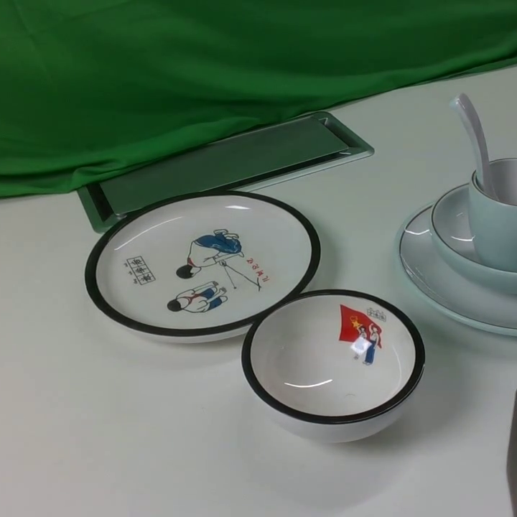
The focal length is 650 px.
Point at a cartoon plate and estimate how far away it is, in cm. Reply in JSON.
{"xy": [210, 255], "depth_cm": 56.4}
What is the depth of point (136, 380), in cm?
46.7
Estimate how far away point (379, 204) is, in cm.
63.0
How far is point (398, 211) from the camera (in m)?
0.620
